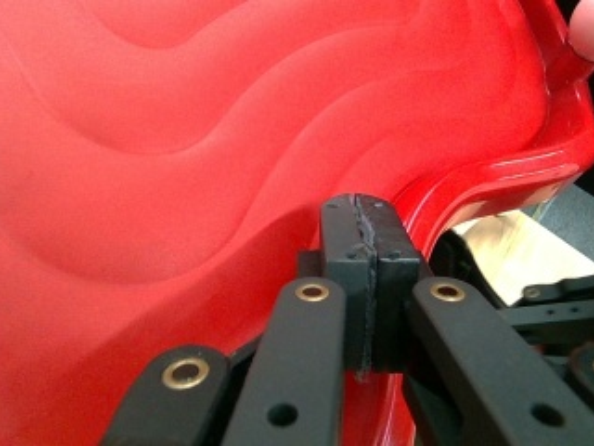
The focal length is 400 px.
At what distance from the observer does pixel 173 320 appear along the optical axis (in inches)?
3.61

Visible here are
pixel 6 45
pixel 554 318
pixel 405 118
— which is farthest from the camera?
pixel 554 318

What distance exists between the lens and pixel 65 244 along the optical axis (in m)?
0.083

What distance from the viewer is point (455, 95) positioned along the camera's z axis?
0.156 meters

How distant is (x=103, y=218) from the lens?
87mm

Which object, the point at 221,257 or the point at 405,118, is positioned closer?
the point at 221,257

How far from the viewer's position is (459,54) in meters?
0.161

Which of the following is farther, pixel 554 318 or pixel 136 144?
pixel 554 318

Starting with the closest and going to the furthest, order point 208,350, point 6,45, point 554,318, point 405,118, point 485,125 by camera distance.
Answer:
point 208,350
point 6,45
point 405,118
point 485,125
point 554,318

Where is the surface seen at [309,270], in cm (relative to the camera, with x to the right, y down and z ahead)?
(0.3, 1.1, 9.2)

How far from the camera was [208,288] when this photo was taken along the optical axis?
0.096m

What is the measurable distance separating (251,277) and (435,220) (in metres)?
0.058

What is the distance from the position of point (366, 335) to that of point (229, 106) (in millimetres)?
67

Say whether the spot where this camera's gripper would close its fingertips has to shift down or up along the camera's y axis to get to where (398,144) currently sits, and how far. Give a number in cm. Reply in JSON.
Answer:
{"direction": "up", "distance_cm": 3.3}

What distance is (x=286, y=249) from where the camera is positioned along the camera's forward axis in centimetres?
10.7

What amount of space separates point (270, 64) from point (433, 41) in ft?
0.253

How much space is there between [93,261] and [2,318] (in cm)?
1.8

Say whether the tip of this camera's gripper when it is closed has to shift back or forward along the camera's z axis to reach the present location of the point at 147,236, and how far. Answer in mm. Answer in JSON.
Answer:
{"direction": "back", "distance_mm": 21}

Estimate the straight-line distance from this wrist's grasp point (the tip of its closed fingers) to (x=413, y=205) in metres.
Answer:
0.025

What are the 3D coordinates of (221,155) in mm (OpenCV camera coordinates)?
(-19, -17, 103)

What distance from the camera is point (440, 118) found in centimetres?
14.9

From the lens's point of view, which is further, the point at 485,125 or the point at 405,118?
the point at 485,125

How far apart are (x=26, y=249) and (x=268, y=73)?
74 mm

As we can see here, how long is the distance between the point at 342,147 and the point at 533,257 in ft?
1.645

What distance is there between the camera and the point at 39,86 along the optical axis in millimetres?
85

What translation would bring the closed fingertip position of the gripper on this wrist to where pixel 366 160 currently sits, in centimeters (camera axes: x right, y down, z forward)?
(0.7, -2.6, 1.7)

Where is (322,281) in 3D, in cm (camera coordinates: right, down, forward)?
(0.5, 1.1, 7.6)
